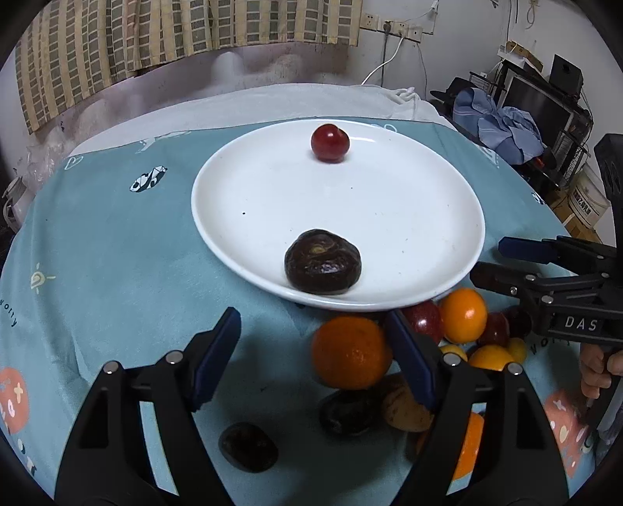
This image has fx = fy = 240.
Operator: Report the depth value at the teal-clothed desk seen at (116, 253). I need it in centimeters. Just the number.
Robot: 16.6
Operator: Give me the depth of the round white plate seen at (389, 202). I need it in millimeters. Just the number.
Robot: 219
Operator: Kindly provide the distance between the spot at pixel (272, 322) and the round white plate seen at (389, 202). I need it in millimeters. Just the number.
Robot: 153
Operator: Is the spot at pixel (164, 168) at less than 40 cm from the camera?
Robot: yes
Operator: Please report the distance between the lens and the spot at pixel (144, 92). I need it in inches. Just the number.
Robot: 24.7
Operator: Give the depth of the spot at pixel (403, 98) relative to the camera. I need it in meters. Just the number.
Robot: 0.441
